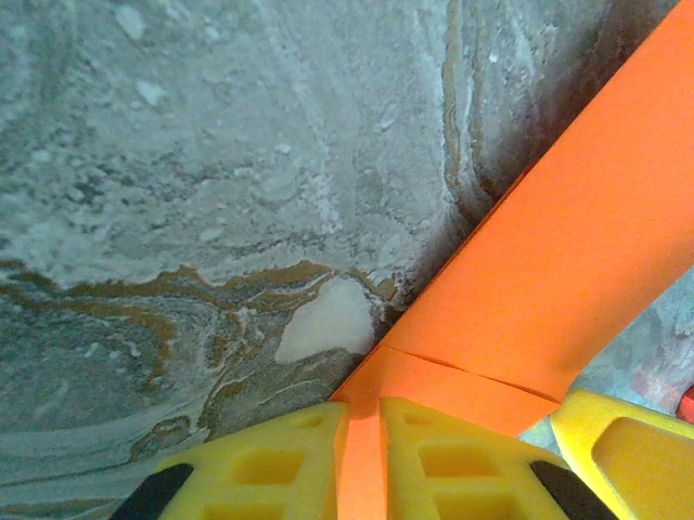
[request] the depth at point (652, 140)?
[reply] ~4.0 in
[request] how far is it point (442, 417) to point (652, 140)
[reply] ~3.3 in
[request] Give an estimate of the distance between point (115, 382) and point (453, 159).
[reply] ~2.6 in
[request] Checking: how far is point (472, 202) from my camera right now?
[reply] ~3.3 in
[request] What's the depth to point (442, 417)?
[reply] ~3.1 in
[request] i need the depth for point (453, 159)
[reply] ~3.0 in
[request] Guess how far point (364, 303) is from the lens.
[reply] ~3.2 in
